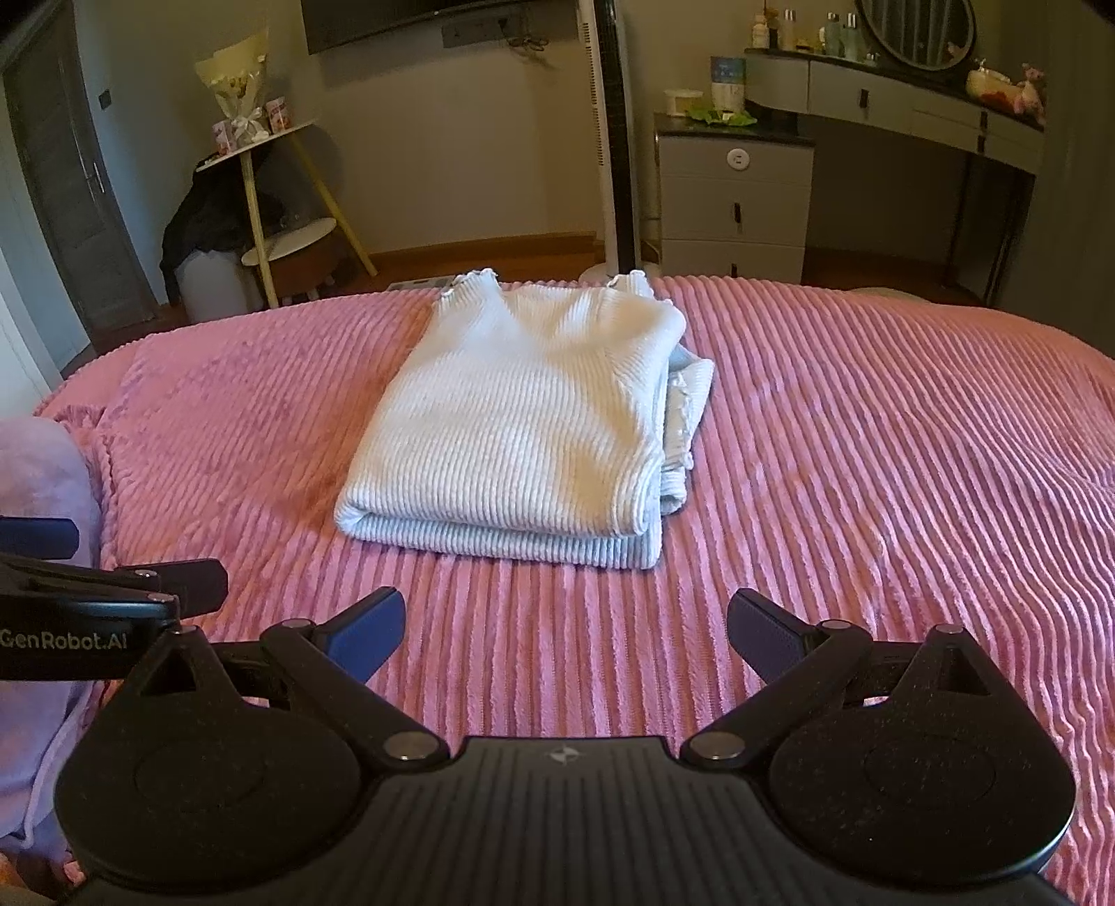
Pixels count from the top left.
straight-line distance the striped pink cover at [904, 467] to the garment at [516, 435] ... 0.252 meters
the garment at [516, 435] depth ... 0.275 meters
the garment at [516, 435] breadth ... 0.194 meters
